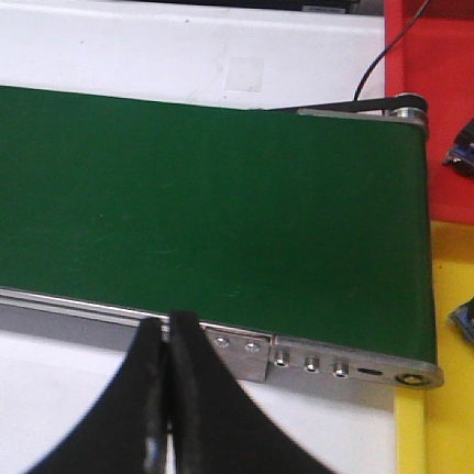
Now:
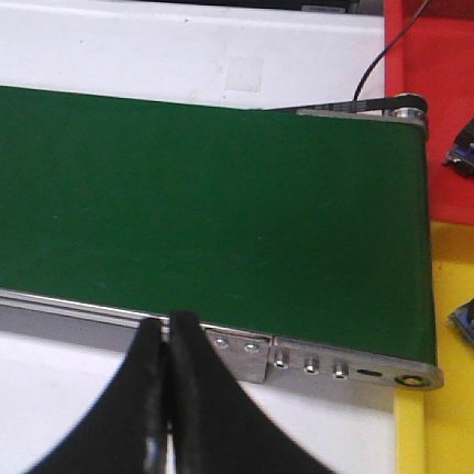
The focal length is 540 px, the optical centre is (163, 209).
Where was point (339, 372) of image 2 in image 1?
[339, 371]
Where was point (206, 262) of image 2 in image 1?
[207, 261]
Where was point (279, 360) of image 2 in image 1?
[280, 358]
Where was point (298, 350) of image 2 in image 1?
[299, 349]
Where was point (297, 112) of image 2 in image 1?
[298, 112]
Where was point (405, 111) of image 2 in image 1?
[405, 111]
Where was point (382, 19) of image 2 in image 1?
[382, 19]
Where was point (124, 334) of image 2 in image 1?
[127, 334]
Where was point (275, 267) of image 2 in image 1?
[276, 267]
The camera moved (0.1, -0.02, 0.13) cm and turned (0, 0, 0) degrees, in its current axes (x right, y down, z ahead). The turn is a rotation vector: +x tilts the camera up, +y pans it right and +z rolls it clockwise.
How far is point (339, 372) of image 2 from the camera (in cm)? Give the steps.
Same point in image 1: (339, 371)
Lens distortion: small
Without the rotation = (339, 371) rotated by (0, 0, 0) degrees = (339, 371)
Shift in y = 371 - 372 = -1 px, too small to triangulate
Depth by eye ≈ 26.2 cm
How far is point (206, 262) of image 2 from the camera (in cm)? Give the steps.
Same point in image 1: (207, 261)
Lens distortion: small
Without the rotation = (207, 261) rotated by (0, 0, 0) degrees = (207, 261)
Shift in x = 207 - 206 = 1 px, too small to triangulate
Depth by eye ≈ 29.0 cm
